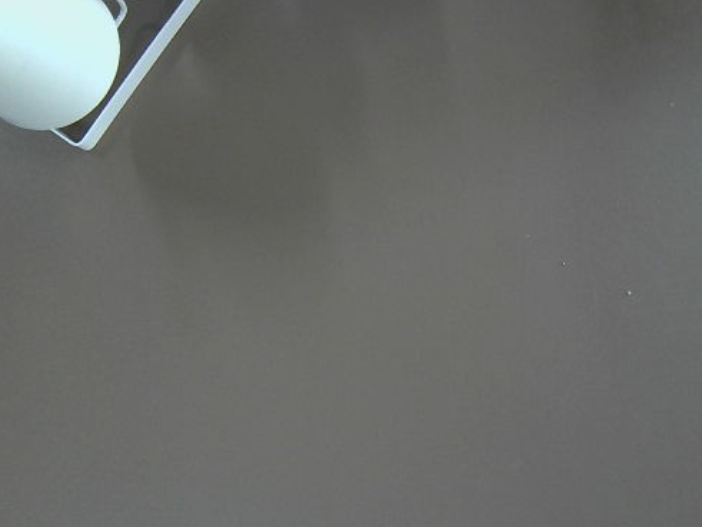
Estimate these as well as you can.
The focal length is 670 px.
Relative to the camera, pixel (292,39) sits at a depth of 40.7 cm.
The distance from pixel (262,50) to pixel (275,50) is 0.8 cm.
Pixel (60,457) appears at a camera distance of 40.6 cm.
The estimated depth of pixel (262,50) from the camera is 40.8 cm.
Pixel (93,49) has a depth from the camera of 31.6 cm.
